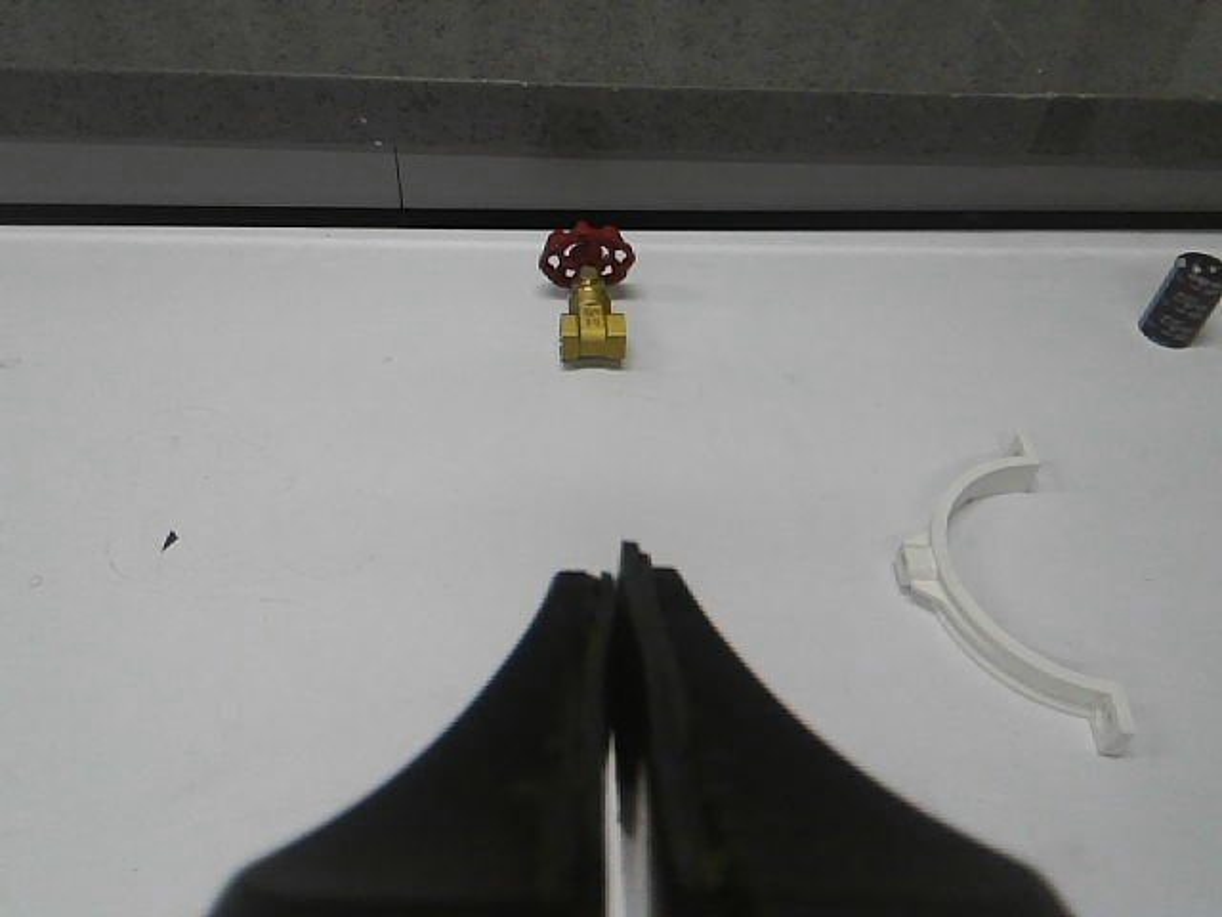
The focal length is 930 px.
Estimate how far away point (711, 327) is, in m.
0.521
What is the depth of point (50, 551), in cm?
40.1
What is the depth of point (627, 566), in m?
0.131
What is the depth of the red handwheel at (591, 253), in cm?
51.7
